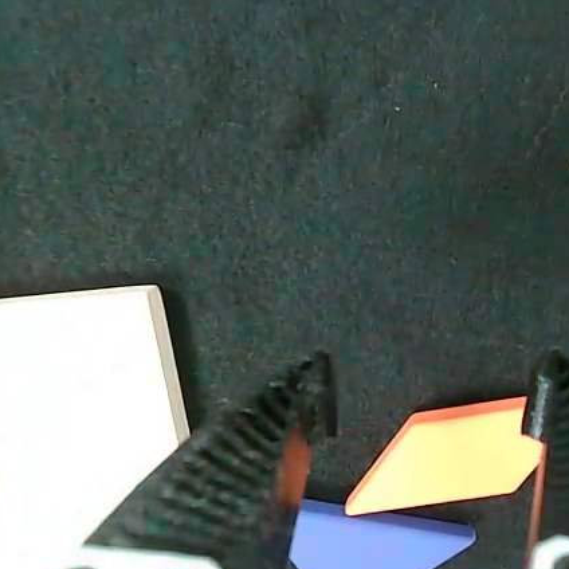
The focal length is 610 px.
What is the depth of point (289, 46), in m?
0.15
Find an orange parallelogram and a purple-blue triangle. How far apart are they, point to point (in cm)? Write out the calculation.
Orange parallelogram: pixel (467, 452), depth ≈ 16.5 cm
Purple-blue triangle: pixel (357, 560), depth ≈ 17.5 cm
Gap across the image ≈ 4.5 cm
Depth gap = 17.5 - 16.5 = 1.0 cm
Total distance = √(gap across the image² + depth gap²) = √(4.5² + 1.0²) = 4.6 cm
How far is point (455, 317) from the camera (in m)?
0.16
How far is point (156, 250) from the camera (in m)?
0.16
